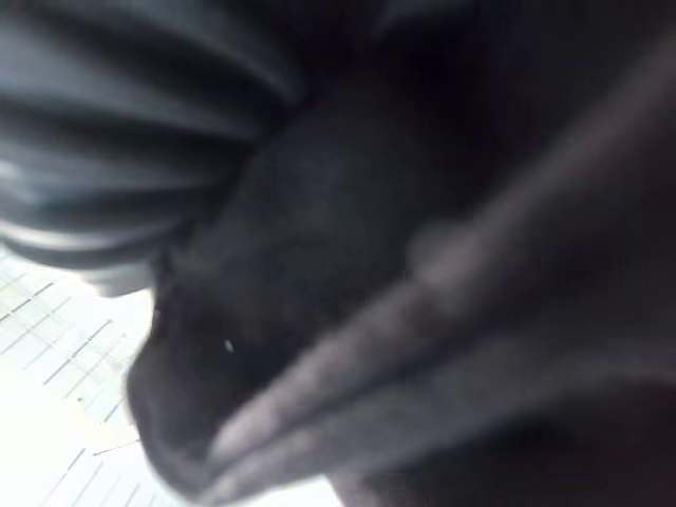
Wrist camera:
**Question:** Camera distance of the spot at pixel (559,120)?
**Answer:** About 0.081 m from the camera.

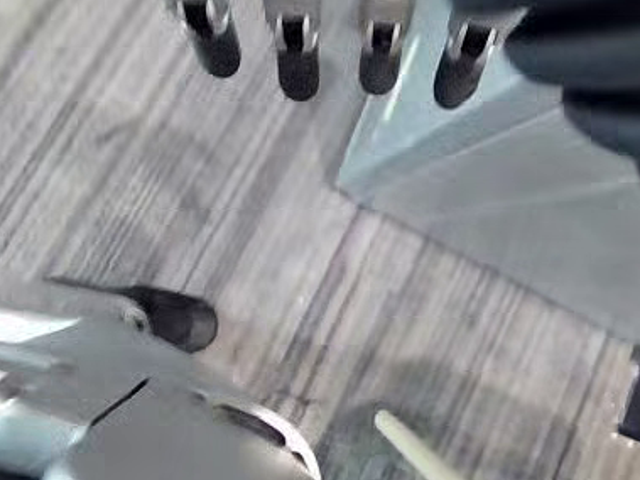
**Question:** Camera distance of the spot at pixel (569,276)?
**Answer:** About 0.569 m from the camera.

